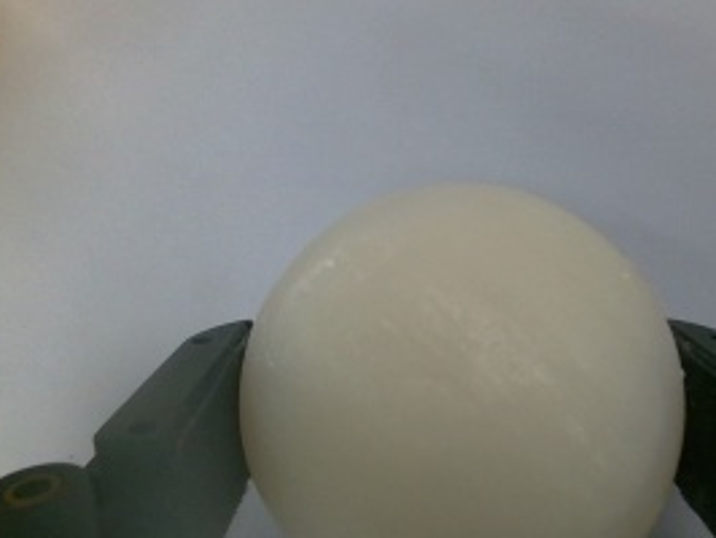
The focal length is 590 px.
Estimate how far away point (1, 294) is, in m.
0.132
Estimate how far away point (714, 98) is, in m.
0.128
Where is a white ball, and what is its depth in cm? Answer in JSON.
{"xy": [464, 396], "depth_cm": 7.3}
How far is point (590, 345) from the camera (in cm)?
7.6
